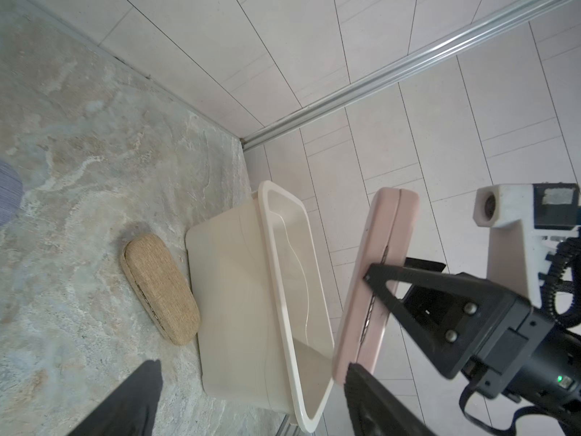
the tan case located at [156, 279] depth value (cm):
32.2
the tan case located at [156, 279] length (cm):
15.6
